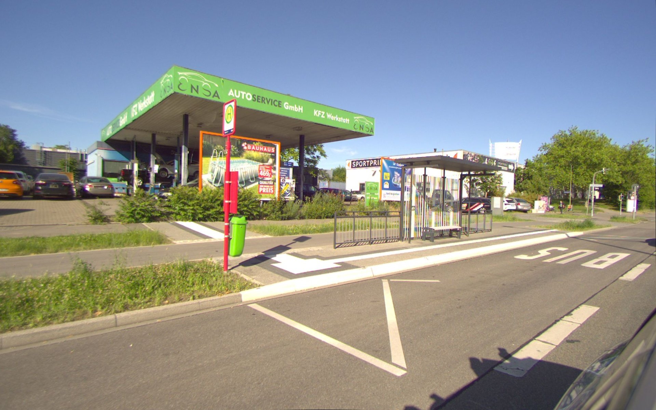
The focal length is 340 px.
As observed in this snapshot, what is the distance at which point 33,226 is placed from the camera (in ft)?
33.9

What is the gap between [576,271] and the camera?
7.55 meters

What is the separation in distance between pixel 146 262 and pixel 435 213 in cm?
943

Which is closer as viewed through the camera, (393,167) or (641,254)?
(641,254)

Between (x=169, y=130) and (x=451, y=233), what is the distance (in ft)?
63.9

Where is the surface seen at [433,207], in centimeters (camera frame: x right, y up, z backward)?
(393, -22, -1208)

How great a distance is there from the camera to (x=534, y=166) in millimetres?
67591

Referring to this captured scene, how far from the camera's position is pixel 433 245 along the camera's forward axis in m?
10.0

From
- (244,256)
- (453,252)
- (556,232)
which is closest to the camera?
(244,256)

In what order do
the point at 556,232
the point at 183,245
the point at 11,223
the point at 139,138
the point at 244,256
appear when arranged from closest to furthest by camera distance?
the point at 244,256, the point at 183,245, the point at 11,223, the point at 556,232, the point at 139,138

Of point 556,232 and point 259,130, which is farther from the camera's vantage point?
point 259,130

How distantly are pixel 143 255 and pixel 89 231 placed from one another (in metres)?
4.13

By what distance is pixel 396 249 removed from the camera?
30.3 ft

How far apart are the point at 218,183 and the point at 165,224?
3.15m

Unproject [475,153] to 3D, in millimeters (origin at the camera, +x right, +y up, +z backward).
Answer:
(17499, 5305, -39030)

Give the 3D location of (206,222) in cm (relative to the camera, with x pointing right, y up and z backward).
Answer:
(-450, -78, -1304)

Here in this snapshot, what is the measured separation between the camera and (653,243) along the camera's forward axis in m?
12.8

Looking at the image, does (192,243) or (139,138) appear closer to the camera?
(192,243)

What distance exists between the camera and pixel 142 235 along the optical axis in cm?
895

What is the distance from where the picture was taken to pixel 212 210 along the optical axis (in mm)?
13505

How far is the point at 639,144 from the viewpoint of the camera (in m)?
68.0

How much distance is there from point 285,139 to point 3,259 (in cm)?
2070

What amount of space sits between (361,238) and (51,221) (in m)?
10.4
